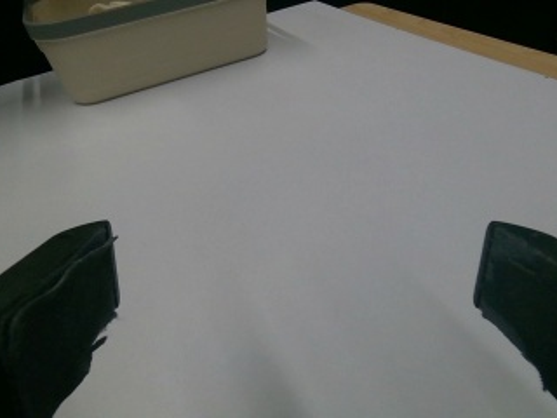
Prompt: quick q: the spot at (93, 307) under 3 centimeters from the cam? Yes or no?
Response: No.

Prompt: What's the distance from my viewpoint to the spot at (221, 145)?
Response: 32.6 centimeters.

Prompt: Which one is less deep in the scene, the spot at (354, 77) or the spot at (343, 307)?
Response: The spot at (343, 307).

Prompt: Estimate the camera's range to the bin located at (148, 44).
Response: 39.5 centimeters.

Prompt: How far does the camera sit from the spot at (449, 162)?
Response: 28.3 centimeters.

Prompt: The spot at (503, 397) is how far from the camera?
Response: 16.3 centimeters.

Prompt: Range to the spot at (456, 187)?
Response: 26.3 centimeters.

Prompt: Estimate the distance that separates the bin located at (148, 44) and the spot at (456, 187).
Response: 33.2 centimeters.

